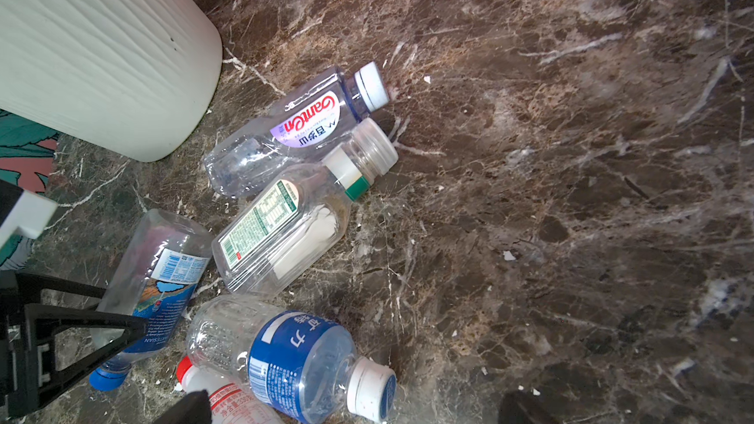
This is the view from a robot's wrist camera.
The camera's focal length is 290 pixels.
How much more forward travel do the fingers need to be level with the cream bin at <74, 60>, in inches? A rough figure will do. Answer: 10 in
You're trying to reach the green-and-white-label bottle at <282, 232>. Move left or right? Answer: left
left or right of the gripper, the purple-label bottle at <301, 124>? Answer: left
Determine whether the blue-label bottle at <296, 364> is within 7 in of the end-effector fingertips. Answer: yes
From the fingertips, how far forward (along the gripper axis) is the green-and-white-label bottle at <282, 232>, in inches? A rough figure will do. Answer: 5 in
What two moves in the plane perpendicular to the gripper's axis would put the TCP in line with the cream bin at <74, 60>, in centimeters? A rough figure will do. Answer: left by 26 cm / up by 11 cm
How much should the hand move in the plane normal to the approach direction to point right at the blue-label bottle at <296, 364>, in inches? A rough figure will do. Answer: left by 1 in / down by 2 in
